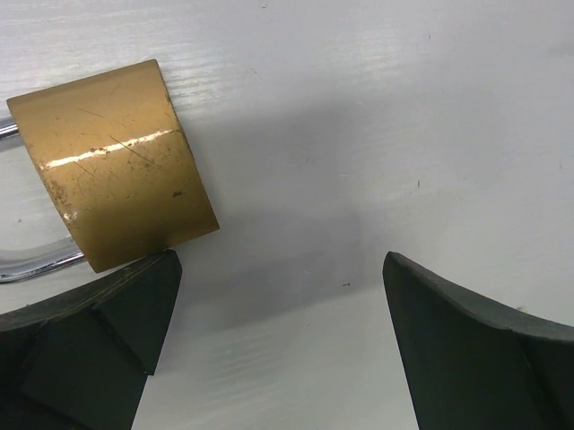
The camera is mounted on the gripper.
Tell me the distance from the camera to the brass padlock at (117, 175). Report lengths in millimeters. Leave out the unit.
117
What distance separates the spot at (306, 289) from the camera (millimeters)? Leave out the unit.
172
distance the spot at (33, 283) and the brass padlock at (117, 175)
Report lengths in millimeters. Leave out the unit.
65
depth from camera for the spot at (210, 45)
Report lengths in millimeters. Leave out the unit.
138
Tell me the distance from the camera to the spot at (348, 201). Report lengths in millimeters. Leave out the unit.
168
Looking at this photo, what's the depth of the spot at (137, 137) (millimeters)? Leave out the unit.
116
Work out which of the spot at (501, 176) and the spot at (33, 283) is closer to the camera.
spot at (33, 283)
